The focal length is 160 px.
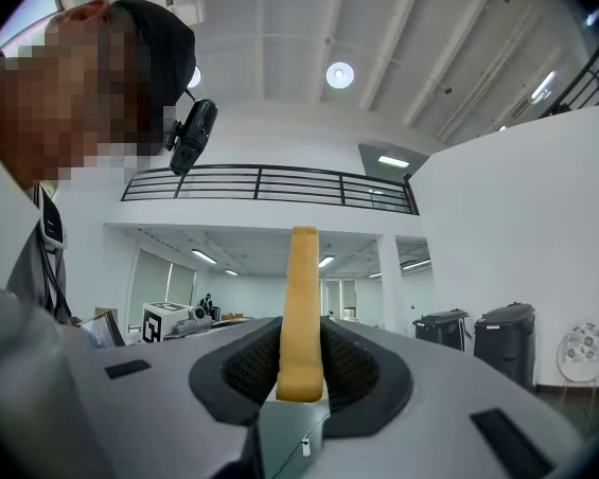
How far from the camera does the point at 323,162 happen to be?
3.16 meters

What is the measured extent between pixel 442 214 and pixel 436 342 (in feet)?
6.56

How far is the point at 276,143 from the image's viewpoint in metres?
3.20

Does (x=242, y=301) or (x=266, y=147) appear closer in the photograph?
(x=266, y=147)

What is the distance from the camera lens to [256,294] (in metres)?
7.03

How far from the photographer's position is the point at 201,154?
292.4cm

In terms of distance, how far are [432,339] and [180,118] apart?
6.49 meters

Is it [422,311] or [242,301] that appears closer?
[422,311]

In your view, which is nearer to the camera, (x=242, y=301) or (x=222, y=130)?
(x=222, y=130)

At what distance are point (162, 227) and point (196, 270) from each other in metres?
4.82

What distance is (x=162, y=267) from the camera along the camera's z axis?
408.8 cm

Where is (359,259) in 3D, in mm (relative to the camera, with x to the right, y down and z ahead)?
(1748, 569, 4456)

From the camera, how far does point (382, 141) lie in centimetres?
341.9

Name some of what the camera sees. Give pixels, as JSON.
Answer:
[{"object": "bread", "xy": [303, 297]}]

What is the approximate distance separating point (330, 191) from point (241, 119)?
9.416 ft

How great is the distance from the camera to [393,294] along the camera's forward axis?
6.943 ft

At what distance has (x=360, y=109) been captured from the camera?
12.671 ft

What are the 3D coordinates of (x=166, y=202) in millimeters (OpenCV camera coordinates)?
(-2206, -609, 2199)
